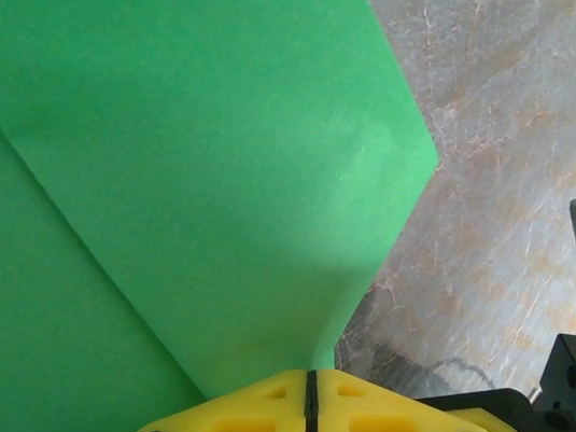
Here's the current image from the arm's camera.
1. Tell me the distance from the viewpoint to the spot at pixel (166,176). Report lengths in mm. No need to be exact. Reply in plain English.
Maybe 60 millimetres.
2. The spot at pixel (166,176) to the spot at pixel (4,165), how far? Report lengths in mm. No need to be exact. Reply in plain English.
The distance is about 19 millimetres.
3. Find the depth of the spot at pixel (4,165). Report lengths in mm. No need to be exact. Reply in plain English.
Roughly 51 millimetres.
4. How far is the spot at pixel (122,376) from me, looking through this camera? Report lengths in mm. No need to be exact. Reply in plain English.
It's roughly 69 millimetres from the lens.
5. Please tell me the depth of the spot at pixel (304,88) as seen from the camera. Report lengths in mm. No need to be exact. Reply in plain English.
The camera is 71 millimetres from the spot at pixel (304,88).
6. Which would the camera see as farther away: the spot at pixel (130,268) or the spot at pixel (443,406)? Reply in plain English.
That would be the spot at pixel (443,406).
